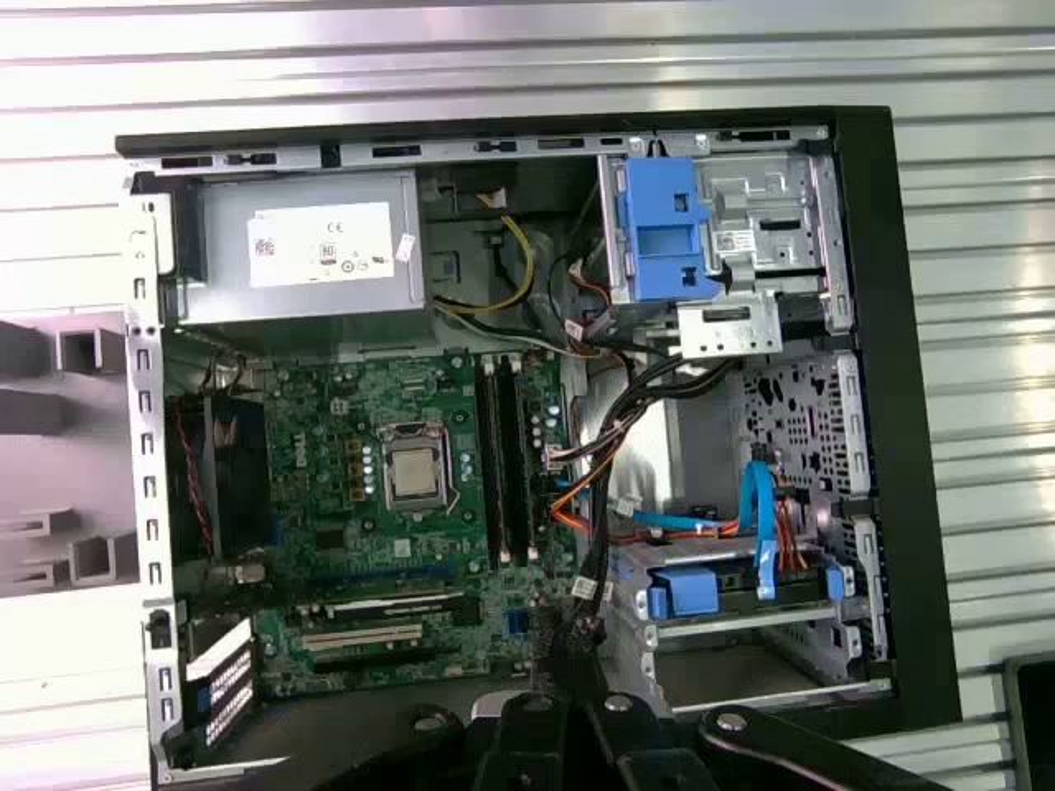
Prompt: I need the white tag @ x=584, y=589 at the green motherboard @ x=419, y=556. Do I move it left or right in the picture?
1: right 2: left
Response: 2

Prompt: right or left: where does the white tag have to go to get to the CPU socket?
1: right 2: left
Response: 2

Prompt: Is the CPU socket narrow enough to fit between fingers that open to 26 millimeters?
1: Yes 2: No
Response: 2

Prompt: Direction in the image for moving the white tag to the CPU socket? Pick up or down.
1: up 2: down
Response: 1

